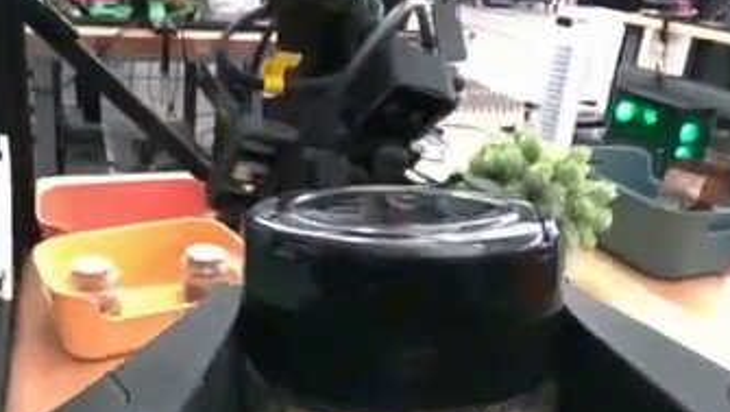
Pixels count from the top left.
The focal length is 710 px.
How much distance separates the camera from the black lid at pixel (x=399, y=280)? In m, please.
The depth is 0.079 m.
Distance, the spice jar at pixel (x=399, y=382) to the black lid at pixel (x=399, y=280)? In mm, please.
Just about 12 mm.
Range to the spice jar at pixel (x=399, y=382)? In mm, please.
Approximately 81 mm.
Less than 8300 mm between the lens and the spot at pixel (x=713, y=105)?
yes
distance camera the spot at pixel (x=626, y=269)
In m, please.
Close to 0.756 m.
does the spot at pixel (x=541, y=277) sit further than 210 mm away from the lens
no
